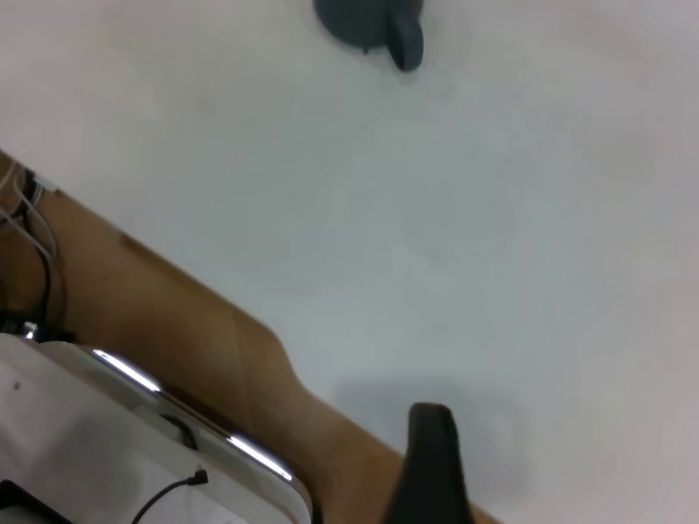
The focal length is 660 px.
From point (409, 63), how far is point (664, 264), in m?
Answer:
0.264 m
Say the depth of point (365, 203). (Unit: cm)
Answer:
54.5 cm
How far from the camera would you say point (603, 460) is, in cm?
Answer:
51.9 cm
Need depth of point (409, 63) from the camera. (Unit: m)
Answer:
0.546 m
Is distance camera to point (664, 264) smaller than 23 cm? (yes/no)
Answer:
no
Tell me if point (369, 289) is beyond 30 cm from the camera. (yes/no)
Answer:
yes
